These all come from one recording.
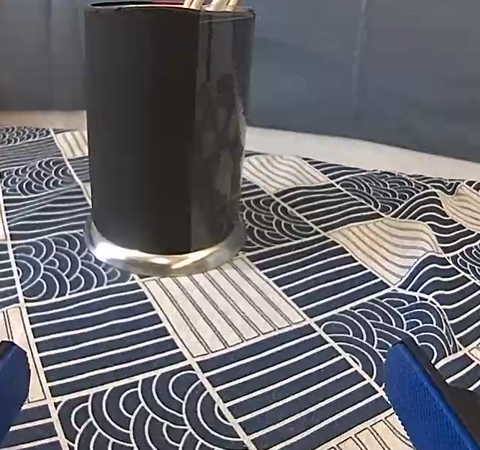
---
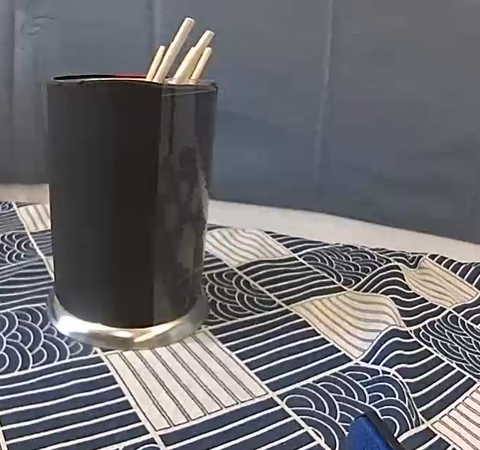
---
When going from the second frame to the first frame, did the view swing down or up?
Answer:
Down.
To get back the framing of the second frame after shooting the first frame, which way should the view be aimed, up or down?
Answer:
Up.
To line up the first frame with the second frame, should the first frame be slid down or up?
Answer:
Down.
